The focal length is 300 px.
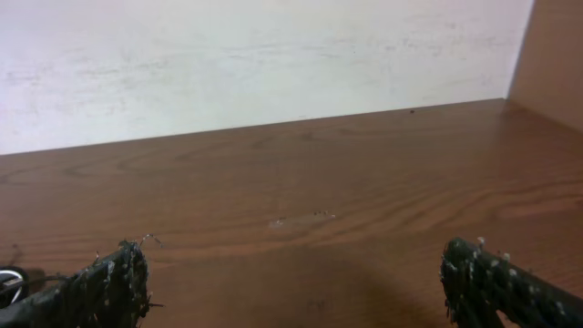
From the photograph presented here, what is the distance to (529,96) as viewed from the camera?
574 mm

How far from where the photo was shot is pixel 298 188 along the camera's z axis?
409 millimetres

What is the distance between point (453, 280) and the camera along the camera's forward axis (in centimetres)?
9.0

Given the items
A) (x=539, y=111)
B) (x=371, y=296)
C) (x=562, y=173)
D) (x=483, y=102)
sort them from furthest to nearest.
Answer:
1. (x=483, y=102)
2. (x=539, y=111)
3. (x=562, y=173)
4. (x=371, y=296)

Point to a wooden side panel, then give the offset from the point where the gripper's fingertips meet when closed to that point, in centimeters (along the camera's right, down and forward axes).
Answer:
(551, 46), offset (47.0, -24.3, 42.9)

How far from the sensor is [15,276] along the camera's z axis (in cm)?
30.3

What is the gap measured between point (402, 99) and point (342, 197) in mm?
331

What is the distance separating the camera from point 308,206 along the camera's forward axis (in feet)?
1.223

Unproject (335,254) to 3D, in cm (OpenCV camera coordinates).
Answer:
(4.8, 9.5, 30.5)

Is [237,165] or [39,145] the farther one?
[39,145]

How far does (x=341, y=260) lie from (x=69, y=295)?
262mm

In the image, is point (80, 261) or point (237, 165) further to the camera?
point (237, 165)

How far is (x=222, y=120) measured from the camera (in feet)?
1.930

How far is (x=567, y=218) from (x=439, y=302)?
0.633 ft

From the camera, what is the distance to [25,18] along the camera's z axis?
1.550 ft

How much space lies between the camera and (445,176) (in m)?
0.400

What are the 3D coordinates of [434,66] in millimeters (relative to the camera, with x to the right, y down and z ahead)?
(290, -190, 584)

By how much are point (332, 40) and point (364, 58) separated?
72 mm
